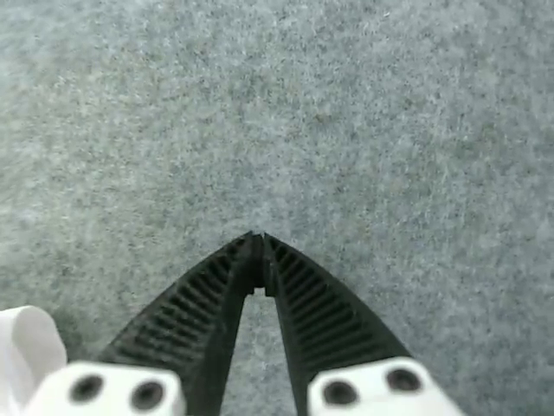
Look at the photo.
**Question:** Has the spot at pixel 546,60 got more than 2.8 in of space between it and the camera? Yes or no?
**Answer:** yes

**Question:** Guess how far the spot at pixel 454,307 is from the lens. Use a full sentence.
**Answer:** As far as I can tell, the spot at pixel 454,307 is 6.0 in from the camera.

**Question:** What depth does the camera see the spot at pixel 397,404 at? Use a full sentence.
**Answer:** The camera sees the spot at pixel 397,404 at a depth of 2.8 in.

